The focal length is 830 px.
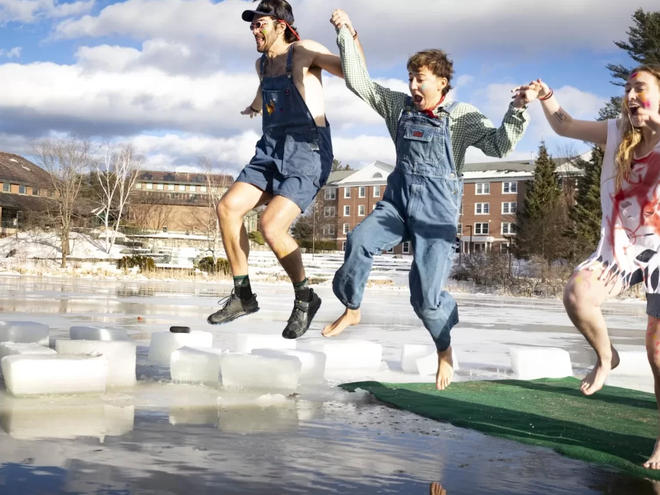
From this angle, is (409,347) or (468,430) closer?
(468,430)

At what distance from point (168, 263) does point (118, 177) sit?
12573 millimetres

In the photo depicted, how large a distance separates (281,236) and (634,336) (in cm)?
793

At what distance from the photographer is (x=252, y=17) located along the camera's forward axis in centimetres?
538

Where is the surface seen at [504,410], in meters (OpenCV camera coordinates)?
(1.10, 1.03, 5.19)

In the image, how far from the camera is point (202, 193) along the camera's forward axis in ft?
240

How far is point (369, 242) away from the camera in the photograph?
4634mm

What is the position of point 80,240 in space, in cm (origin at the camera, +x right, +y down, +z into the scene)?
(-1417, -38, 4681)

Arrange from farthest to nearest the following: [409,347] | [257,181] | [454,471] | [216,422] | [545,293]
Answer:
[545,293]
[409,347]
[257,181]
[216,422]
[454,471]

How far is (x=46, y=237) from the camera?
4693cm

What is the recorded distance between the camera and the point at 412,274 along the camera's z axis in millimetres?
4710

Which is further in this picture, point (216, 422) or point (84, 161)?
point (84, 161)

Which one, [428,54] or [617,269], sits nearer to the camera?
[617,269]

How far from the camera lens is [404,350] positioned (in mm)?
7300

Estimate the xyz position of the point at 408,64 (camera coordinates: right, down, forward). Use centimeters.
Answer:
(44, -102, 463)

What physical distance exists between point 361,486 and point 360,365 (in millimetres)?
4115

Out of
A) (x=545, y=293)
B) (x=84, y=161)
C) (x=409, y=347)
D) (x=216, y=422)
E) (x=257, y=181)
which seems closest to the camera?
(x=216, y=422)

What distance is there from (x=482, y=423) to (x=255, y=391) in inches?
65.8

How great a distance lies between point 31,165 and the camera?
62834 millimetres

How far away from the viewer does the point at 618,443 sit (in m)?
4.20

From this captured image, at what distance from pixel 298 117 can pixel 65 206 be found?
134 ft

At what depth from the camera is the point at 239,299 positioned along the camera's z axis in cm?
565

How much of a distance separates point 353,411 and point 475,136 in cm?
180
